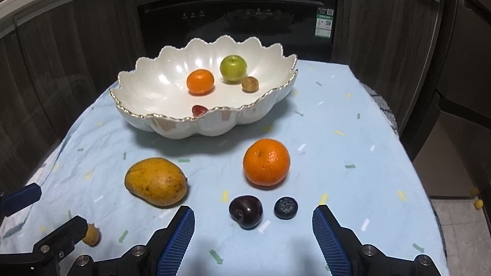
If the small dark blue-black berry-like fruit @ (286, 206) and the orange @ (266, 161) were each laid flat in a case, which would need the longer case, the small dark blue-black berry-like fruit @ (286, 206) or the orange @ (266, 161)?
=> The orange
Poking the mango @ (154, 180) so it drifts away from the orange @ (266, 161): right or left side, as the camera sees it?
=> Right
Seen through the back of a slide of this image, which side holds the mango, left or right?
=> Right
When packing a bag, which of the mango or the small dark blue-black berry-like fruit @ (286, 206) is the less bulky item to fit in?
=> The small dark blue-black berry-like fruit
